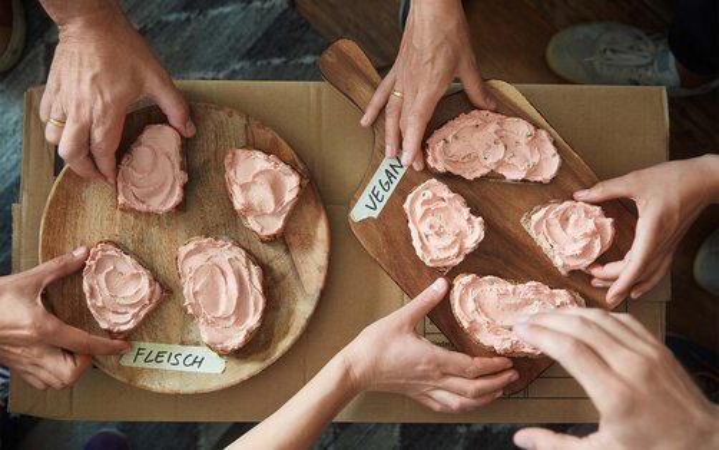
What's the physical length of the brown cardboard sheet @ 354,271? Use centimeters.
72.2 centimetres.

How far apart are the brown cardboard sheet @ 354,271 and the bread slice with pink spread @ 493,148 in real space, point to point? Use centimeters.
19.4 centimetres.

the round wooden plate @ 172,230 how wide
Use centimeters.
29.7 centimetres.

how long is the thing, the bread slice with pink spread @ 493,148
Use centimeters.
14.0 centimetres.

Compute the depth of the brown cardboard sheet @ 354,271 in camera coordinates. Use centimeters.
117.7 centimetres.

